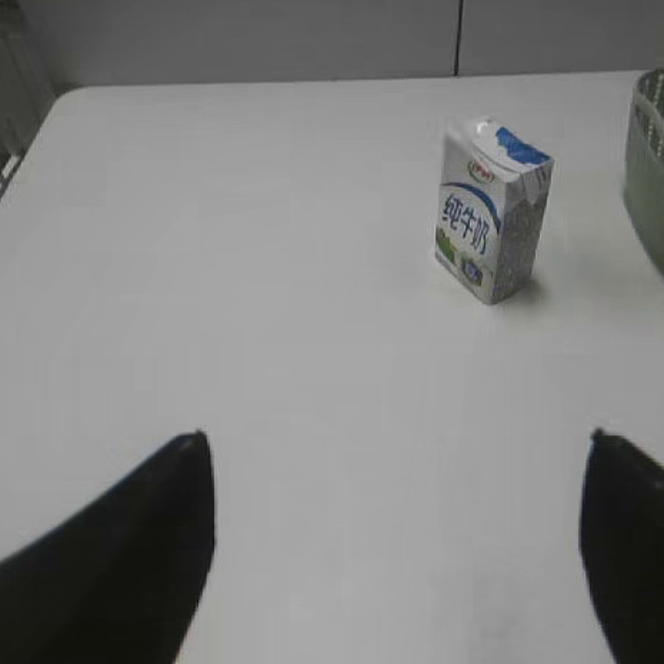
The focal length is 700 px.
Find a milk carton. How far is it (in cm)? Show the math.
Position in the image: (493, 189)
Opposite edges: (474, 294), (503, 126)
Span in the image = sqrt((503 - 474)**2 + (294 - 126)**2) = 170 px
True span ~ 11.6 cm
Distance from the camera = focal length * true span / span in the image = 700 * 11.6 / 170 = 47.8 cm
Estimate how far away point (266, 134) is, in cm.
65.8
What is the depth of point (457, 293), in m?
0.502
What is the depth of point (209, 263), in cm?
53.0
